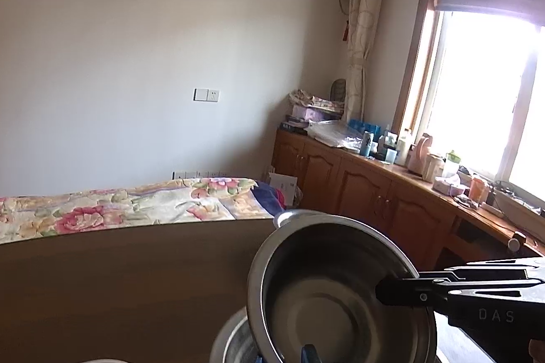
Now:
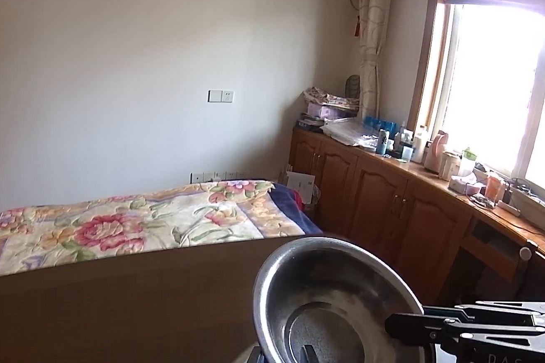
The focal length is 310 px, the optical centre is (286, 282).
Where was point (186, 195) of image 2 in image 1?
[169, 190]
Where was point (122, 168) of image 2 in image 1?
[104, 164]
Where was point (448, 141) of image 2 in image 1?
[432, 144]
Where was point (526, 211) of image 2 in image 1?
[510, 213]
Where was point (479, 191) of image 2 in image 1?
[463, 192]
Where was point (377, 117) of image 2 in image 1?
[361, 120]
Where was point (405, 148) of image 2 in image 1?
[389, 151]
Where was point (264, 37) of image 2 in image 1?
[253, 38]
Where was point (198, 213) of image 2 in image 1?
[180, 207]
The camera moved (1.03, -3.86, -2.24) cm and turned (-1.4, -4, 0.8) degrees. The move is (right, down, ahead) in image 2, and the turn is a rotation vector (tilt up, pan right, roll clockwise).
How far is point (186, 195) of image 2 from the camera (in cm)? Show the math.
Match in image 1: (169, 190)
Lens distortion: too large to triangulate
Depth by eye ≈ 124.2 cm
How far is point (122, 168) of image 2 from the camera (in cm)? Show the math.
Match in image 1: (104, 164)
Lens distortion: too large to triangulate
Depth by eye ≈ 169.4 cm
